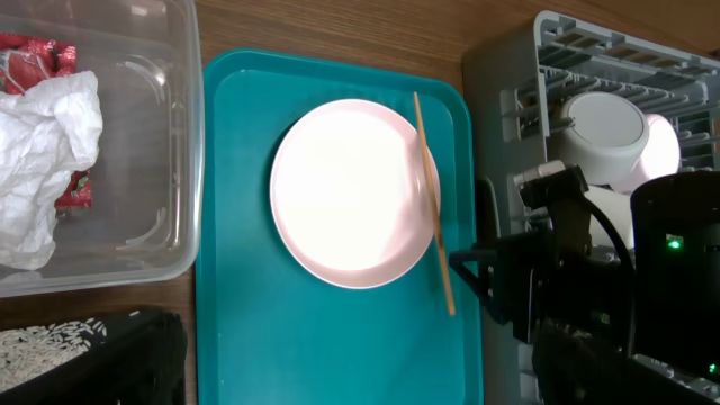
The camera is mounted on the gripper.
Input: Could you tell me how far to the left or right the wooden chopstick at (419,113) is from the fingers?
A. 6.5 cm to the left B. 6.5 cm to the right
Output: B
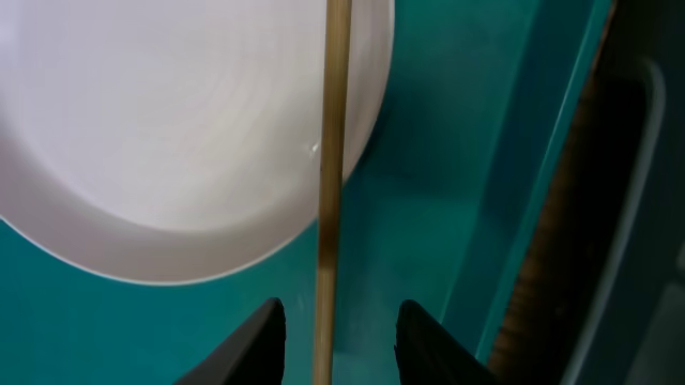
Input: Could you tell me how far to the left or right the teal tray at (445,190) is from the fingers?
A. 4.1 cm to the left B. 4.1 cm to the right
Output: B
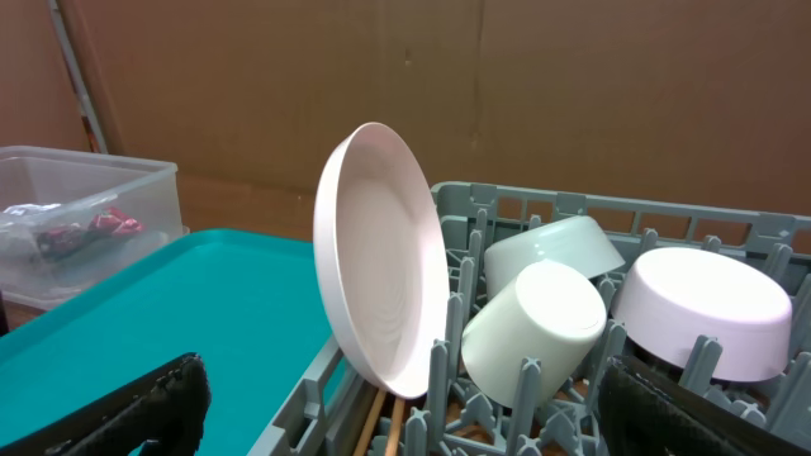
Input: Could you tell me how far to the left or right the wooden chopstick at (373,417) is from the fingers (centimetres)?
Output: 2.0 cm to the left
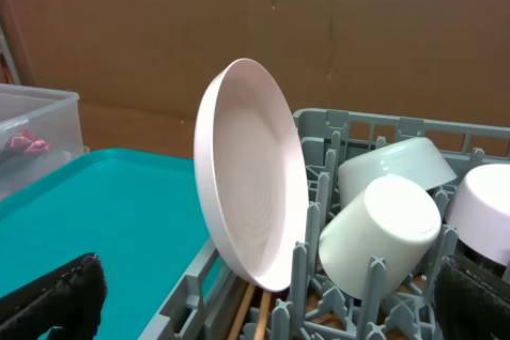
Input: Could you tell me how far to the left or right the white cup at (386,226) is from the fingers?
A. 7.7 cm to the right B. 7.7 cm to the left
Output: A
